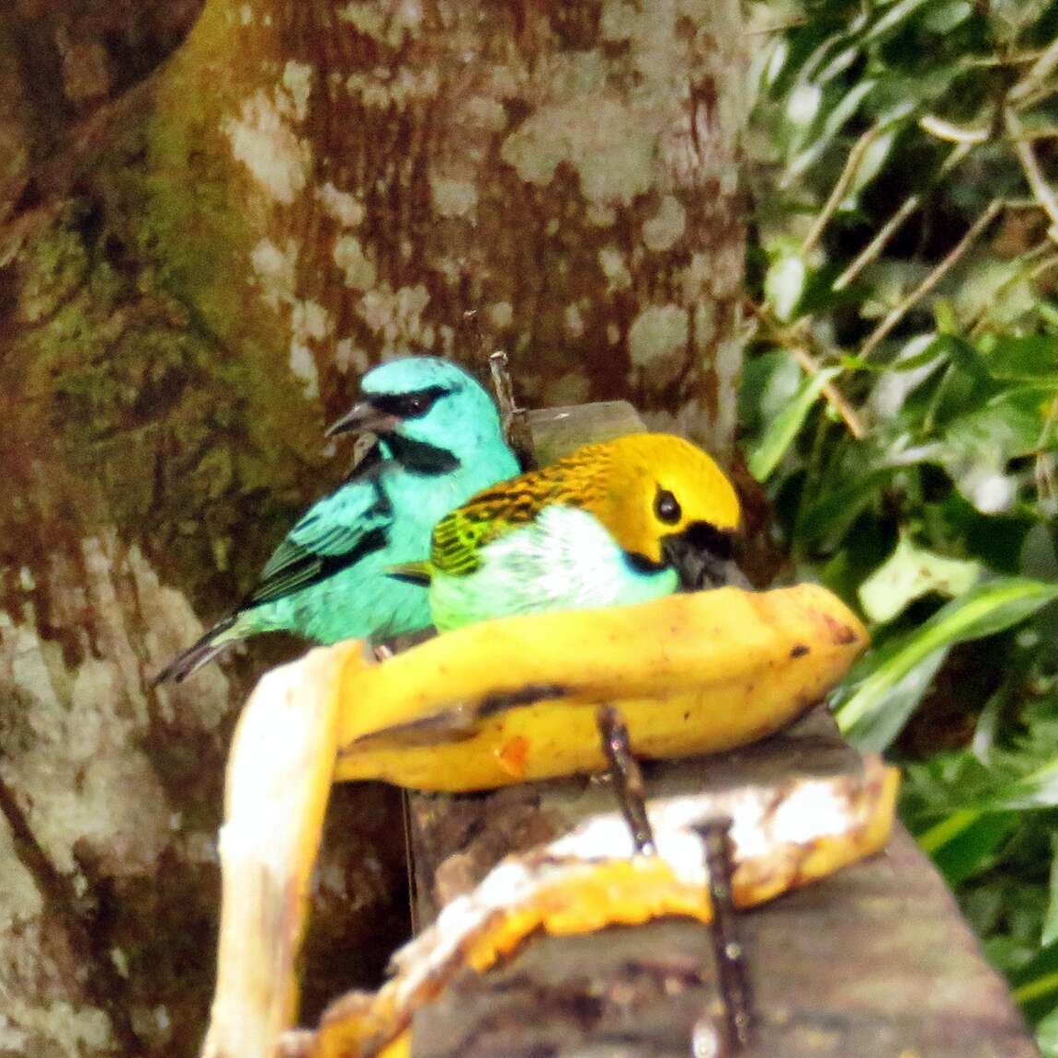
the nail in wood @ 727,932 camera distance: 46.7cm
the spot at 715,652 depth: 55.5cm
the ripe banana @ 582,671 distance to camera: 54.9cm
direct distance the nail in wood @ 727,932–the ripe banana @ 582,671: 10.2cm
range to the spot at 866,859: 51.5cm
